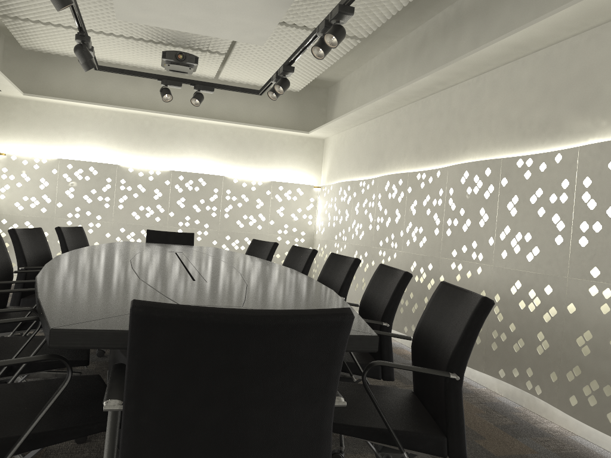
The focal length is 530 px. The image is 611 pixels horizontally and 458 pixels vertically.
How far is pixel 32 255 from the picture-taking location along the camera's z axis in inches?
123

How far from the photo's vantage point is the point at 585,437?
2.53 metres

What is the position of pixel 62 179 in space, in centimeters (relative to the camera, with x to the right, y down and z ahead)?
(-265, -54, 577)

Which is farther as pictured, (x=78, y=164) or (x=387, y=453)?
(x=78, y=164)

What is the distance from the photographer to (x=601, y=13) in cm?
250

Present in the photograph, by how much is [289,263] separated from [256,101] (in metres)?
3.32

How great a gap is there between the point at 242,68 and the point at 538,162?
3.54 m

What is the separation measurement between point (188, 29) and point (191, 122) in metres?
2.79

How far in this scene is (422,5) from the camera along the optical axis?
4.07 meters

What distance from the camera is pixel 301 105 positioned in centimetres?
666

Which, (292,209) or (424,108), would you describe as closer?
(424,108)

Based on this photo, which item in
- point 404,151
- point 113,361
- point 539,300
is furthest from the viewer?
point 404,151

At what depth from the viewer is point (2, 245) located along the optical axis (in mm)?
2652

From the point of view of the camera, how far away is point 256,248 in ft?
14.3

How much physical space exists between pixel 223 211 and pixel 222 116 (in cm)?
115

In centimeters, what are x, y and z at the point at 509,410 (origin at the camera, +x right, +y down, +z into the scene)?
(110, 98, 286)

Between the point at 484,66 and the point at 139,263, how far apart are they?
245 centimetres

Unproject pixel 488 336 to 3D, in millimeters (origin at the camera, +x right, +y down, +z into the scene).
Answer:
(1099, 643, 3179)

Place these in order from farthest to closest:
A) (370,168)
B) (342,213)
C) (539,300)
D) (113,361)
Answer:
(342,213) → (370,168) → (539,300) → (113,361)

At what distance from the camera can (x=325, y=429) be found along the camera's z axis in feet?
3.51

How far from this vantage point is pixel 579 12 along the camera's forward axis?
250 cm

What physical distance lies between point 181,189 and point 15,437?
17.2 ft

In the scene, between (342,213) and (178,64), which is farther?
(342,213)
